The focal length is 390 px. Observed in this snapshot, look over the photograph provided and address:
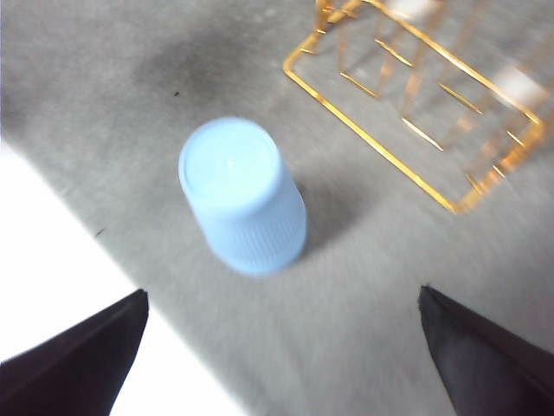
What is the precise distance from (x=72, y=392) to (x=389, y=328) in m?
0.28

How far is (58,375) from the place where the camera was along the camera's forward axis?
3.21 inches

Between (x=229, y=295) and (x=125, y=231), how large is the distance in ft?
0.37

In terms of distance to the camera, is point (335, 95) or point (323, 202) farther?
point (335, 95)

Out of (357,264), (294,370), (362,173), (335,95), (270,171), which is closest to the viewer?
(270,171)

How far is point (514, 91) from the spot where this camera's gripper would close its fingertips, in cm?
19.0

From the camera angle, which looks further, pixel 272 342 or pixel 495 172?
pixel 495 172

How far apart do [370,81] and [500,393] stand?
353mm

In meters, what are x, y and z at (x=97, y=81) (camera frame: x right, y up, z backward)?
(-0.195, 0.131, -0.411)

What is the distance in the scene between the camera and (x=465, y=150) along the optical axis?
36.4cm

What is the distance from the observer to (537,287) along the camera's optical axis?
12.74 inches

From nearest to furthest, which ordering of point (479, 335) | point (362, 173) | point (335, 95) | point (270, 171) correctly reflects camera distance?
point (479, 335) → point (270, 171) → point (362, 173) → point (335, 95)

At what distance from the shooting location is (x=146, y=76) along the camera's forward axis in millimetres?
410

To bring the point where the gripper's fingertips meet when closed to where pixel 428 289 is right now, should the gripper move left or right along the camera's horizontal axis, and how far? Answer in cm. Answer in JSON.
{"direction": "right", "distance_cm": 4.3}

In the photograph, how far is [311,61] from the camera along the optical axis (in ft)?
1.33

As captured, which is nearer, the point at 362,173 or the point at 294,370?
the point at 294,370

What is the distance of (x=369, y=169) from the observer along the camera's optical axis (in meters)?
0.36

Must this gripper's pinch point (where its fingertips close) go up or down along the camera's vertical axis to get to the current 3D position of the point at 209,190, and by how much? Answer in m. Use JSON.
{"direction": "up", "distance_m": 0.039}

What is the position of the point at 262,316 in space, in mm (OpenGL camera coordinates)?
(-18, -92, -328)

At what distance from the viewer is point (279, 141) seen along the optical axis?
379 mm

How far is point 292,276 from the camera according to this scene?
0.34 meters

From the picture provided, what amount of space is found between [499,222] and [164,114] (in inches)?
13.00

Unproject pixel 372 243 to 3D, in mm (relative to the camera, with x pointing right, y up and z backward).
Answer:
(78, -33, -343)

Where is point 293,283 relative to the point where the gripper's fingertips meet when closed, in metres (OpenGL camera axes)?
(0.008, -0.037, -0.212)

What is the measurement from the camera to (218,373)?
31.6 cm

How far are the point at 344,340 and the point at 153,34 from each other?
0.37m

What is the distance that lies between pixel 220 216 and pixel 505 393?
166 mm
